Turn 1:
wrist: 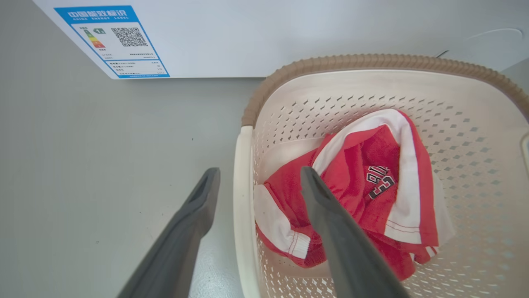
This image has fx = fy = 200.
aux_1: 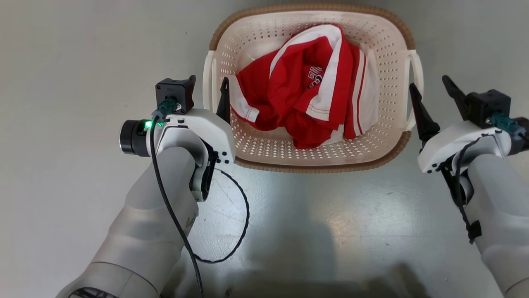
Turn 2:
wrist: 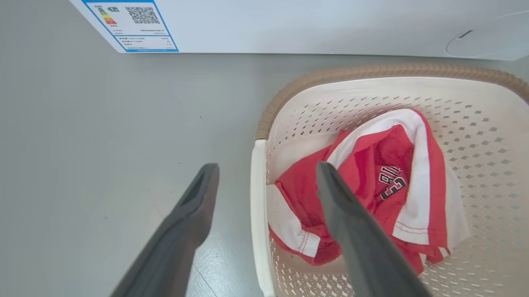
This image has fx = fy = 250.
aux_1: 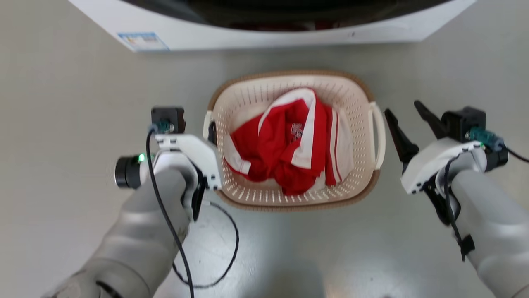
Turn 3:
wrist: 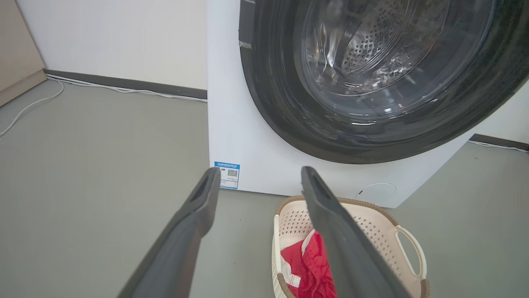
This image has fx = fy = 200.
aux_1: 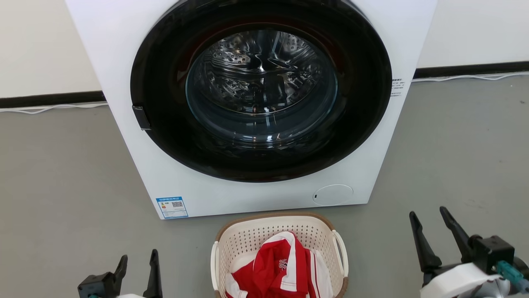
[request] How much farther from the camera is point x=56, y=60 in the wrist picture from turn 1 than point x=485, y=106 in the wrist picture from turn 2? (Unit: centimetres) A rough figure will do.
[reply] 5 centimeters
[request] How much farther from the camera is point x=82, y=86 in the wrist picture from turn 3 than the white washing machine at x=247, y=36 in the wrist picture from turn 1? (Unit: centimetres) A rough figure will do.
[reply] 73 centimeters
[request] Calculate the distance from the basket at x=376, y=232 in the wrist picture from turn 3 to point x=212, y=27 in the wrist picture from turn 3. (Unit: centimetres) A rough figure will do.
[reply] about 57 centimeters
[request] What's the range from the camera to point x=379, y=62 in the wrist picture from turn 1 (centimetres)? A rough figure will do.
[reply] about 18 centimeters
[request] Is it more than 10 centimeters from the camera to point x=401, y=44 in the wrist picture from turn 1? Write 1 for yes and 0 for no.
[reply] 1
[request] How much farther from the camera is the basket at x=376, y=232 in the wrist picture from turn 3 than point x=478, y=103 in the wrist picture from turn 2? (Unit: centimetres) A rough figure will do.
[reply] 24 centimeters
